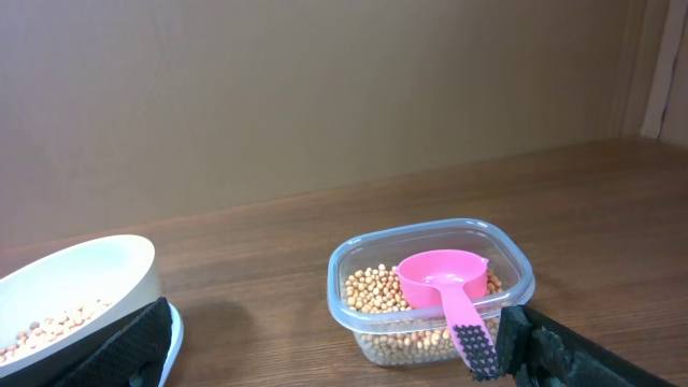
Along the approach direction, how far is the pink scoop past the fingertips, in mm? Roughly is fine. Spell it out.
One hundred eighty-nine millimetres
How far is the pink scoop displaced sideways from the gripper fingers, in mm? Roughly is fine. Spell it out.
Ninety-three millimetres to the right
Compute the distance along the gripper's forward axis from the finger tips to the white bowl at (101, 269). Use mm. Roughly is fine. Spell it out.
Two hundred thirty-two millimetres
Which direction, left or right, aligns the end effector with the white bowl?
Left
